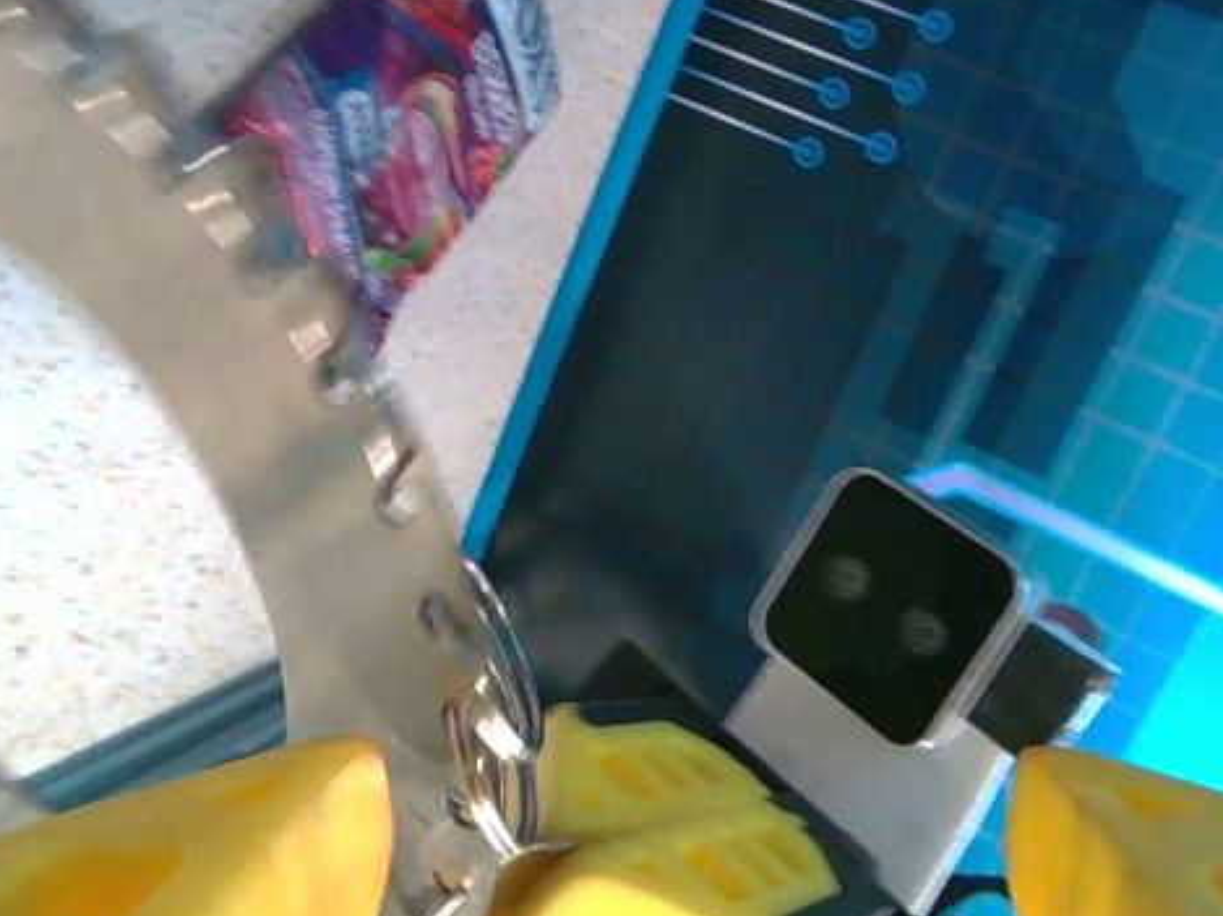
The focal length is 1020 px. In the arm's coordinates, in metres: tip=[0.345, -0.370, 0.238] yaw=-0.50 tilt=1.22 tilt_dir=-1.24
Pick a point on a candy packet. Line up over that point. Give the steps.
Candy packet: pixel (402, 100)
Spot straight below the gripper: left of the image
Offset right in the image ≈ 0.156 m
Offset up in the image ≈ -0.158 m
Image right, in the arm's axes = (cos(yaw), sin(yaw)) = (cos(-0.50), sin(-0.50)) = (0.878, -0.479)
Image up, in the arm's axes = (-sin(yaw), cos(yaw)) = (0.479, 0.878)
Move = offset right × image right + offset up × image up = 0.156 × (0.878, -0.479) + (-0.158) × (0.479, 0.878) = (0.061, -0.213) m
Goal = tip + move = (0.345, -0.370) + (0.061, -0.213) = (0.406, -0.583) m
Distance to move = √(0.061² + (-0.213)²) = 0.222 m
Lined up before the move (within 0.02 m)? 0.222 ≥ 0.02, so no
